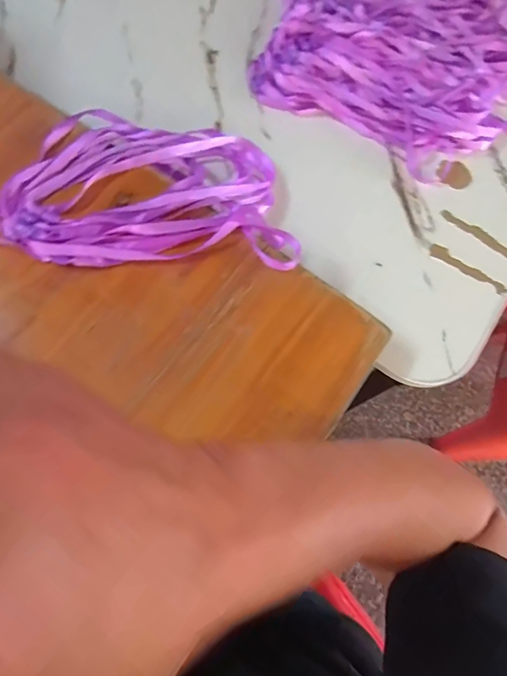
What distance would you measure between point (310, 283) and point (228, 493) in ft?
0.919

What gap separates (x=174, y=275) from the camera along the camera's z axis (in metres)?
0.373

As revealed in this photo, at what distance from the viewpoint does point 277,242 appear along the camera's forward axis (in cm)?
38.7

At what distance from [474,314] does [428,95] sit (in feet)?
0.914

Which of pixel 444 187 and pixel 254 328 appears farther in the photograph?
pixel 444 187

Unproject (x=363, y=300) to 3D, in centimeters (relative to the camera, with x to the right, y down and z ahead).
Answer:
(11.4, -3.9, 42.5)

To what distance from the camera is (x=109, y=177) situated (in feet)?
1.323

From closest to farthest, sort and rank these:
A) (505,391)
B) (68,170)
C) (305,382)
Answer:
(305,382)
(68,170)
(505,391)

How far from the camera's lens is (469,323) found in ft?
1.374

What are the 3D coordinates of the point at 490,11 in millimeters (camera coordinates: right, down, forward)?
(314, -432, 539)

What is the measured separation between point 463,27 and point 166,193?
0.459 metres

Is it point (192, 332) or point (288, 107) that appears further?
point (288, 107)

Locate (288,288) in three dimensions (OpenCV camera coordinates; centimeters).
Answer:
(3.2, -4.5, 37.5)

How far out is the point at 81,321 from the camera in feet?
1.177

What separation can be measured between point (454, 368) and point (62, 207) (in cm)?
40.6

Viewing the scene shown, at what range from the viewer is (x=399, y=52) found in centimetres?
50.3

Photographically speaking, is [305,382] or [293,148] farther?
[293,148]

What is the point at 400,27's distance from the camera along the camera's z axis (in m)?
0.527

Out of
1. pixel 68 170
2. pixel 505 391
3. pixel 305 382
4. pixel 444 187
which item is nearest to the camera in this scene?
pixel 305 382

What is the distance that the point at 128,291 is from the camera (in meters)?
0.370

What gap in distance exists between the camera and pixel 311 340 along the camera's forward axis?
0.363 metres

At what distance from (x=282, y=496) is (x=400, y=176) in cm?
44.0

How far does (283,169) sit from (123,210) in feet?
0.612
